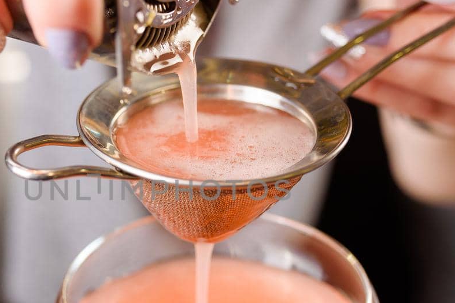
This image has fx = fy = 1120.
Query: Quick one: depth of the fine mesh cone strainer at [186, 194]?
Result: 31.2cm
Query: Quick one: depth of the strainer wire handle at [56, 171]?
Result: 29.1cm
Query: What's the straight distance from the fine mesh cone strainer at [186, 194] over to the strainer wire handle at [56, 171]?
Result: 4.1cm
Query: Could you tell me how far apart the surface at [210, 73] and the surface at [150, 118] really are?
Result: 2.7cm
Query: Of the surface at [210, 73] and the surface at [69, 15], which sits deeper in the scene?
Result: the surface at [210, 73]
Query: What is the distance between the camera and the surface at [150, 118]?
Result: 33.6cm
